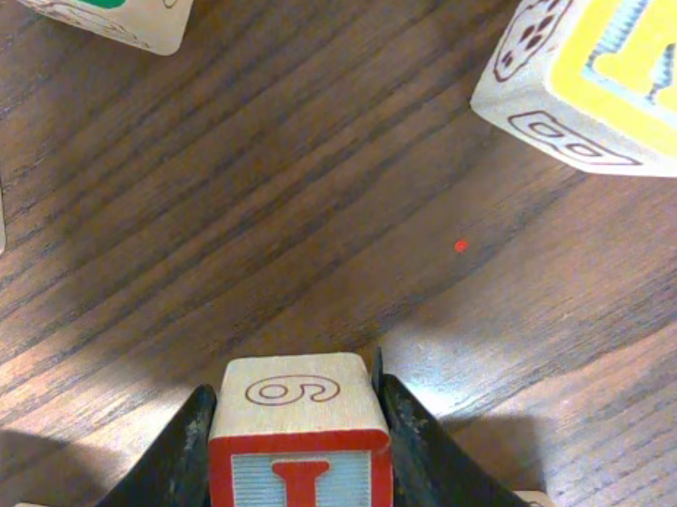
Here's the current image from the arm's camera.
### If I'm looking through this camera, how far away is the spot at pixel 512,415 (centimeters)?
11.4 cm

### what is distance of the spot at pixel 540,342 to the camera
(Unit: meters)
0.111 m

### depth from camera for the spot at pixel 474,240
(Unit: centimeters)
10.6 cm

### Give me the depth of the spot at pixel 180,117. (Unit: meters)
0.094 m

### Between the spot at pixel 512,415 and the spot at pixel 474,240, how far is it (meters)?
0.043 m

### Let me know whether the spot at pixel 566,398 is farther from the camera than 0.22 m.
no

